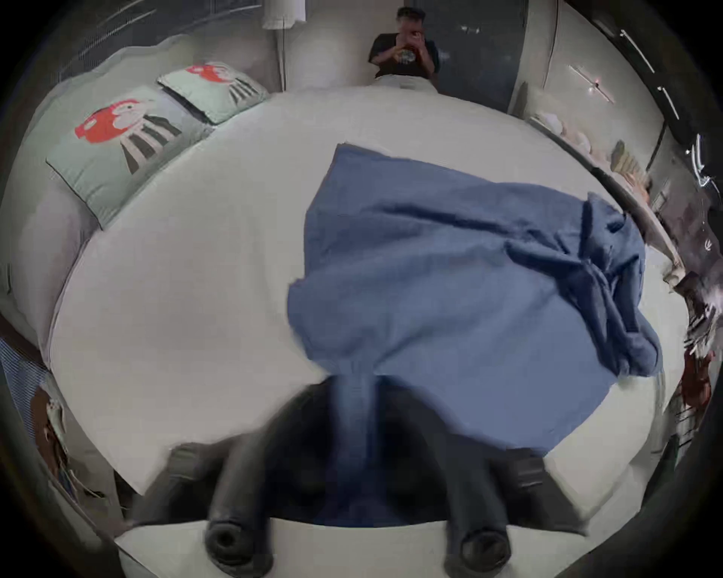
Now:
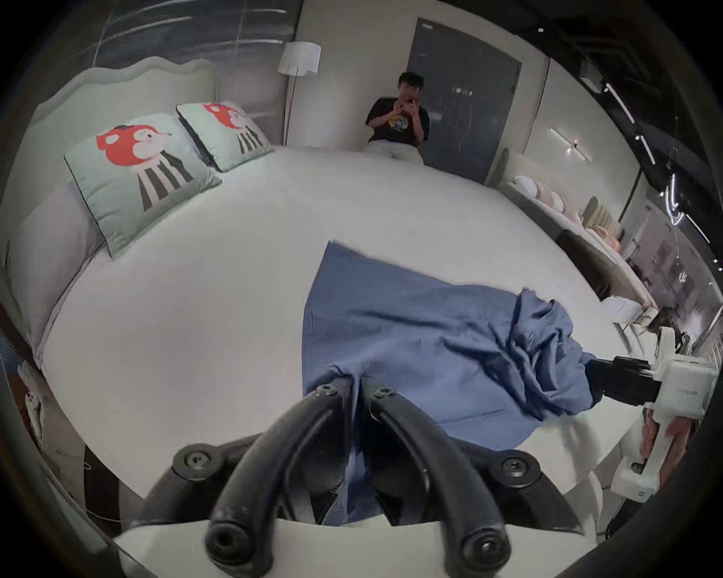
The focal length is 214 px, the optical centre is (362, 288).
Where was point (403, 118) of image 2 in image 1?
[409, 52]
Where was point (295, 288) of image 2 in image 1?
[297, 196]
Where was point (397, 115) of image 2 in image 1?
[401, 49]
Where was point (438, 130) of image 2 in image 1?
[448, 68]
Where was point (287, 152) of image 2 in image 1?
[286, 95]
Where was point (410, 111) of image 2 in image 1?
[415, 44]
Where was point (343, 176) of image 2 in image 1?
[351, 102]
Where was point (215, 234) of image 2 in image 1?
[206, 170]
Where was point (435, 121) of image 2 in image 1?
[444, 59]
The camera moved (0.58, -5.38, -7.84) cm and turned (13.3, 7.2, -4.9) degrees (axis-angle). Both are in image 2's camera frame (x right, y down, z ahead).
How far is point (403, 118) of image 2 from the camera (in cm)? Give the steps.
In image 1: (409, 52)
Lens distortion: too large to triangulate
Depth by eye ≈ 130.7 cm
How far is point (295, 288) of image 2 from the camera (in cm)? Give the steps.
In image 1: (297, 196)
Lens distortion: too large to triangulate
Depth by eye ≈ 29.1 cm
